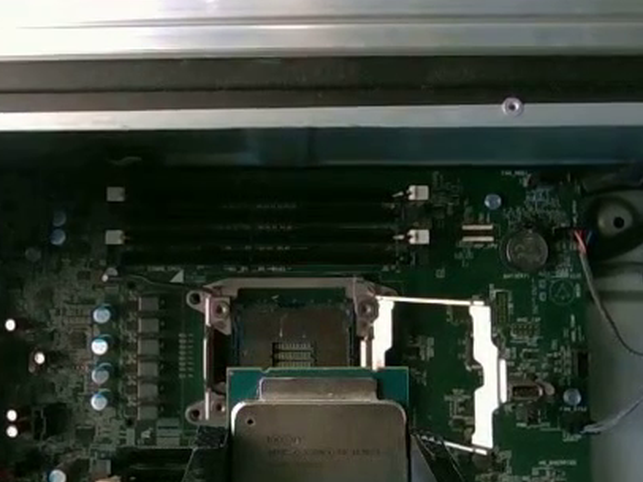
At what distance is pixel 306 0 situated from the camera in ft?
1.08

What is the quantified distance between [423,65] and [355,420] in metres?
0.09

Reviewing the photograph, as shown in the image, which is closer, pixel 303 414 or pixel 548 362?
pixel 303 414

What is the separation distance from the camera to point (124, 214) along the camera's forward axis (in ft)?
0.96

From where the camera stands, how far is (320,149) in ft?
0.89

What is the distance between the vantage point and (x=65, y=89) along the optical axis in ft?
0.52

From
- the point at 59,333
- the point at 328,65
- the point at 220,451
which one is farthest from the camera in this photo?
the point at 59,333

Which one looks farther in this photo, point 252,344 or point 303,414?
point 252,344

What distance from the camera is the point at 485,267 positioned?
313mm

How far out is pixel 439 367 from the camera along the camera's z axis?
1.021 feet

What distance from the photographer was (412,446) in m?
0.15

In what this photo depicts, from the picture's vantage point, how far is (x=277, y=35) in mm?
329

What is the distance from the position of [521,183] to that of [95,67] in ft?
0.73

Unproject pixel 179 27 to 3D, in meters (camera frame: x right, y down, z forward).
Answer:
(-0.077, -0.115, 0.327)

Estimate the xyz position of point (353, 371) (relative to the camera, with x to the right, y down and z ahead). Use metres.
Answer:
(0.008, 0.031, 0.155)

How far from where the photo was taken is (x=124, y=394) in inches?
11.95

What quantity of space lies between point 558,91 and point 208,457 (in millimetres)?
124

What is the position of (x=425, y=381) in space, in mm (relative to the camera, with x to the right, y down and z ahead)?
(50, 67, 311)

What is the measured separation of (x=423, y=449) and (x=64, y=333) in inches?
8.69

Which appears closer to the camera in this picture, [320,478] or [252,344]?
[320,478]

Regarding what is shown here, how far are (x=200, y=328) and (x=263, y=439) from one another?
165 millimetres

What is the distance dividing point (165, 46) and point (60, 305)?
145 mm

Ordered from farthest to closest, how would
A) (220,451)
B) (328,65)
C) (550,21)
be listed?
(550,21) > (328,65) > (220,451)
